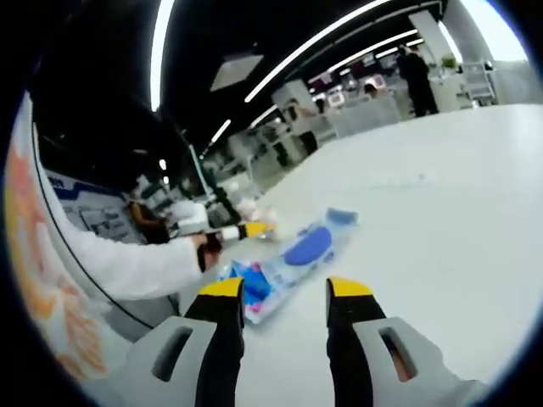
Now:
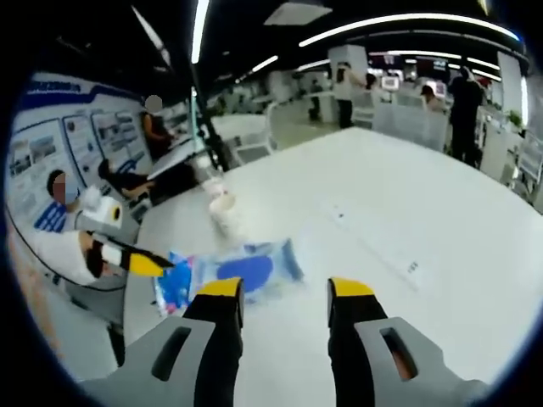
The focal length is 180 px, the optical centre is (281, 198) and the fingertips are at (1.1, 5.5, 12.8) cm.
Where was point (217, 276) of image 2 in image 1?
[288, 262]
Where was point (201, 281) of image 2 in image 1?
[275, 273]
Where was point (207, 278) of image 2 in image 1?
[279, 269]
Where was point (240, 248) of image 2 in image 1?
[294, 237]
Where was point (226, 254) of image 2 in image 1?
[285, 246]
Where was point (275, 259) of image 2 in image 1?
[328, 226]
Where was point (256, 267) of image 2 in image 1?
[317, 237]
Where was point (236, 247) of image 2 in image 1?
[289, 239]
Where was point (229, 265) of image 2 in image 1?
[292, 251]
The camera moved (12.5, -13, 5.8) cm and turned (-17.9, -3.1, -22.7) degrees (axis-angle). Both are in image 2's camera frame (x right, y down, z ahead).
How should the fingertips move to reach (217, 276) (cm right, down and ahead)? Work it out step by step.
Same point in image 1: (288, 262)
Lens distortion: too large to triangulate
Depth by eye ~ 30.3 cm
Right of the camera ~ -12.1 cm
Down from the camera ~ 14.8 cm
From the fingertips = (right, down, depth) - fingertips = (-12.1, 14.8, 30.3) - (1.1, 5.5, 12.8) = (-13.2, 9.3, 17.5) cm
Would the fingertips close on that exact spot? no
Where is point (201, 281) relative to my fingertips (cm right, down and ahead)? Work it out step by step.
Same point in image 1: (275, 273)
Lens distortion: too large to triangulate
Depth by eye ~ 28.9 cm
Right of the camera ~ -15.1 cm
Down from the camera ~ 15.7 cm
From the fingertips = (right, down, depth) - fingertips = (-15.1, 15.7, 28.9) - (1.1, 5.5, 12.8) = (-16.2, 10.2, 16.1) cm
Would the fingertips close on that exact spot? no
